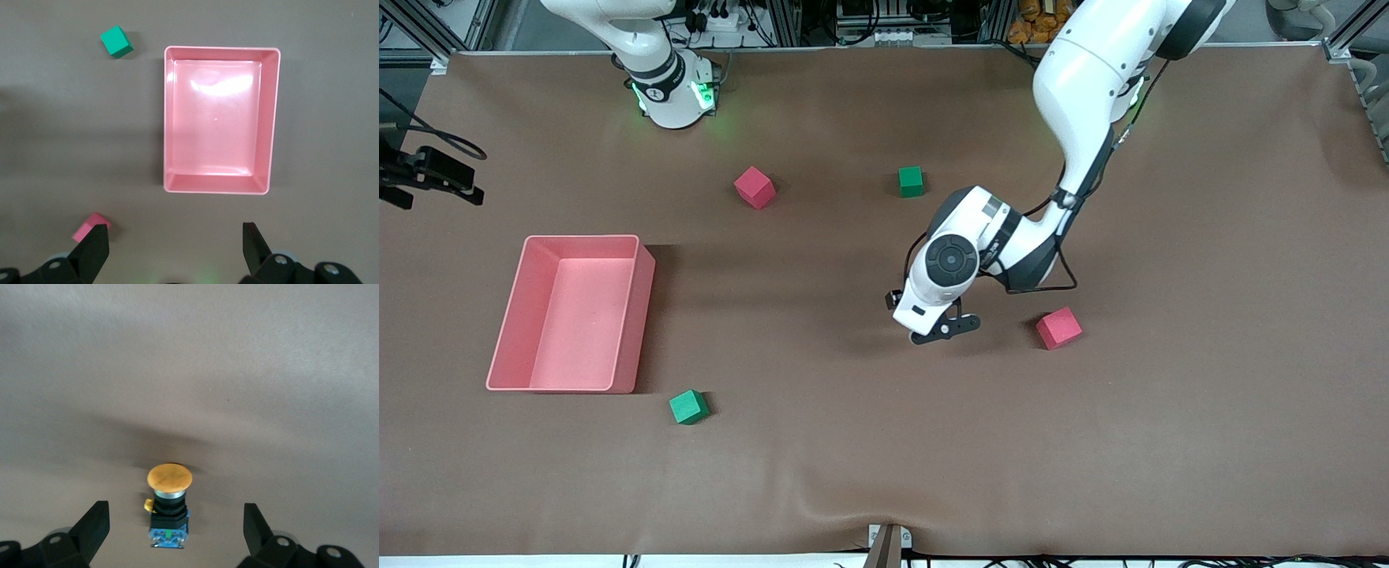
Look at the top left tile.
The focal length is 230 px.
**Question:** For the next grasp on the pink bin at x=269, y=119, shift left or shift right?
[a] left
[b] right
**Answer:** b

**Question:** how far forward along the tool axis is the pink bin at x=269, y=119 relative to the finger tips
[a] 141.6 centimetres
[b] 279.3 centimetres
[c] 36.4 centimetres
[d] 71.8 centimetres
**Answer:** c

